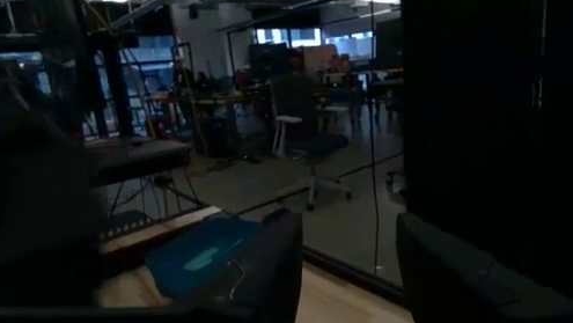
Question: Of the surface at (279, 170) and the surface at (255, 31), which sits deeper in the scene?
Answer: surface at (255, 31)

Question: Find the distance between the surface at (255, 170) and the camera. (in meters) Just the number.
Answer: 4.43

Question: Depth of the surface at (71, 220) from the viewer? (in meters) Just the number.
Answer: 0.18

Question: closest to cam between the surface at (276, 176) and the surface at (351, 312)?
Answer: surface at (351, 312)

Question: Guess how far the surface at (384, 263) is from the lens. (in meters) Just the number.
Answer: 2.19

